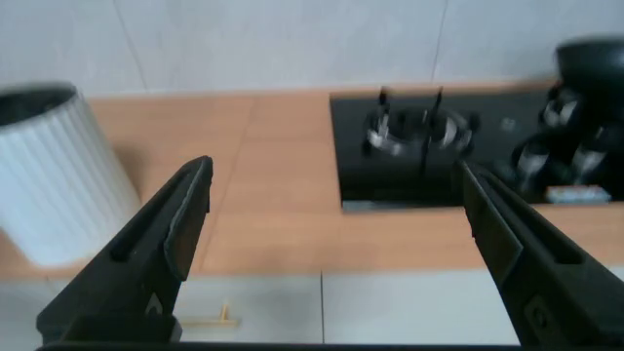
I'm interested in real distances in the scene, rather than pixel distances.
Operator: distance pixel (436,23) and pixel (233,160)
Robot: About 61.3 centimeters.
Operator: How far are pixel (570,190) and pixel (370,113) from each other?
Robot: About 37.6 centimeters.
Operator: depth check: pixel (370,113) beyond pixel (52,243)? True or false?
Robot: True.
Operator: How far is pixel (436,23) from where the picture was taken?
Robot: About 79.3 centimeters.
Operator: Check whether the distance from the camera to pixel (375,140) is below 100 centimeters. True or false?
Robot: True.
